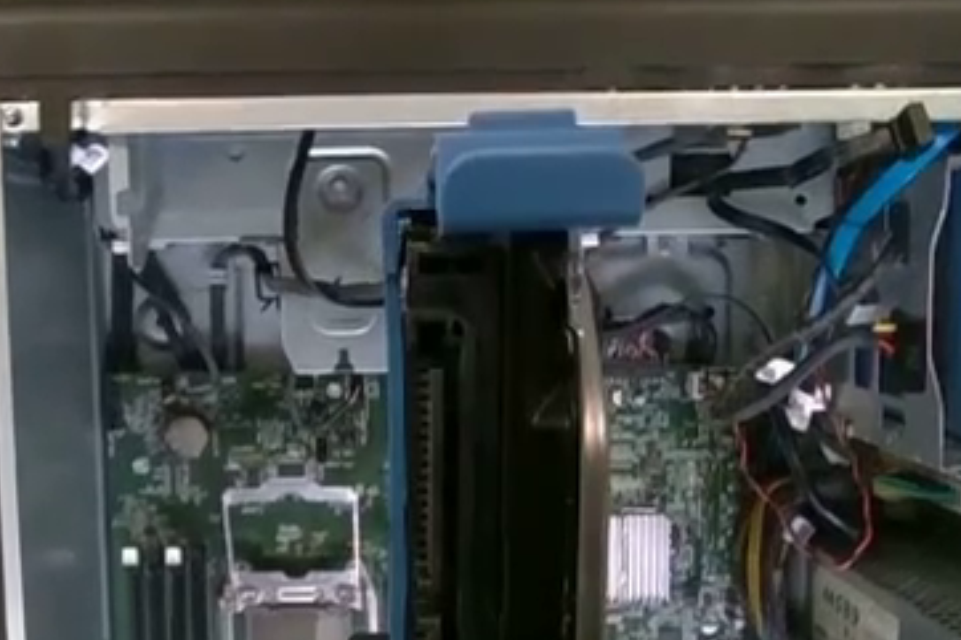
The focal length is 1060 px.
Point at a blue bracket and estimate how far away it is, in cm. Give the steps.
Pixel: (524, 171)
Edge pixels: (536, 113), (540, 233)
Size in pixels = √((540 − 536)² + (233 − 113)²) = 120 px
True size ≈ 1.3 cm
Distance from the camera = focal length × true size / size in pixels = 1060 × 1.3 / 120 = 11.5 cm
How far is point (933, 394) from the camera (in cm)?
37.5
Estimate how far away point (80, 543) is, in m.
0.466
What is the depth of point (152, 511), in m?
0.515
